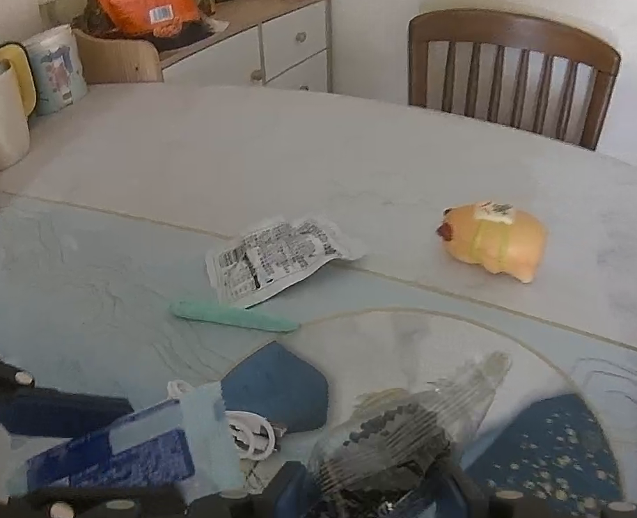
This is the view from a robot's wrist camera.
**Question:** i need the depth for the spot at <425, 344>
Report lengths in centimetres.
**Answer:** It's 31.1 cm away.

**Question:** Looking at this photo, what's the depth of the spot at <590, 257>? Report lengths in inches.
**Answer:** Close to 14.6 in.

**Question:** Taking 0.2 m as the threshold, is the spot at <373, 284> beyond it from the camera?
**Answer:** Yes.

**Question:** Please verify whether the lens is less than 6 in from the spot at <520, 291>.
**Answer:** No.

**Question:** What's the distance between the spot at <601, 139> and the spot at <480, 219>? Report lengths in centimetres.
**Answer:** roughly 93.9 cm

